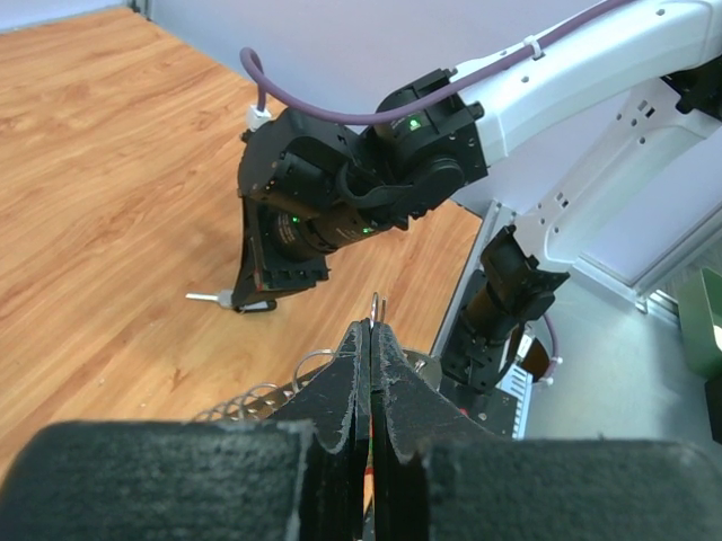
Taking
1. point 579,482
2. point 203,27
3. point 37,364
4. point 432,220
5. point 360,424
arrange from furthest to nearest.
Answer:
point 203,27 → point 432,220 → point 37,364 → point 360,424 → point 579,482

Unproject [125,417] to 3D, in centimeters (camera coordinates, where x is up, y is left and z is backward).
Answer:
(-12.1, 19.3, -40.2)

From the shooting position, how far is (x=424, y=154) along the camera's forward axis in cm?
32.6

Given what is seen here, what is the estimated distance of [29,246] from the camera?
474 millimetres

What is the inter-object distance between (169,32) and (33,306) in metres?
0.668

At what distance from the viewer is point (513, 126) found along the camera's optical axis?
338 millimetres

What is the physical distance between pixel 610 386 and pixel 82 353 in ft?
2.045

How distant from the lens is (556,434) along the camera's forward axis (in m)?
0.552

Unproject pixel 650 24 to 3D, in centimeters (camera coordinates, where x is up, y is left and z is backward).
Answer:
(16.2, -19.0, -31.3)

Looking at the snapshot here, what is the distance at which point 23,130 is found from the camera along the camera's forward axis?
0.569 m

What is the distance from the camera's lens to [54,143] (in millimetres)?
572

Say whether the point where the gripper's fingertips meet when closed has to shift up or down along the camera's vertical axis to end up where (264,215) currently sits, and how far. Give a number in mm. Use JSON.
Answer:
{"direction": "up", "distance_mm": 66}

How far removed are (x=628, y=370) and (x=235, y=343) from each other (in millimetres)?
547

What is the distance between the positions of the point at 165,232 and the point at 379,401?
51.2 centimetres

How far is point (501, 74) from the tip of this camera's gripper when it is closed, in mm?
258

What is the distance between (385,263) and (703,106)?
1.249 ft

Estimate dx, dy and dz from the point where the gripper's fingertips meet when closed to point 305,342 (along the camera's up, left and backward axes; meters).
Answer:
(-0.057, 0.061, -0.366)

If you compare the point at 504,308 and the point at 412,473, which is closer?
the point at 412,473

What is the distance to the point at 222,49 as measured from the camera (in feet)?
2.904

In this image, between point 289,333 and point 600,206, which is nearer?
point 600,206

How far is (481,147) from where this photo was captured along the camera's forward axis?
33.6cm

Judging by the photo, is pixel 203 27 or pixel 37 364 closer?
pixel 37 364

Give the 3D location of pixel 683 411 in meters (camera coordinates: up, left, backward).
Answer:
(-0.198, -0.451, -0.662)

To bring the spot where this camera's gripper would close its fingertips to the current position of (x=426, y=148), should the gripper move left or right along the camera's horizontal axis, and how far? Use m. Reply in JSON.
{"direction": "right", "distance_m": 0.041}

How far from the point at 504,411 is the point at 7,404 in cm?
46.8

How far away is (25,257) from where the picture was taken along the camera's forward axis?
1.524 feet

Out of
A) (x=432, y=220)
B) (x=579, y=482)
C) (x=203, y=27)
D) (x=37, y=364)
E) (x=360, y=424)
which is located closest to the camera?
(x=579, y=482)
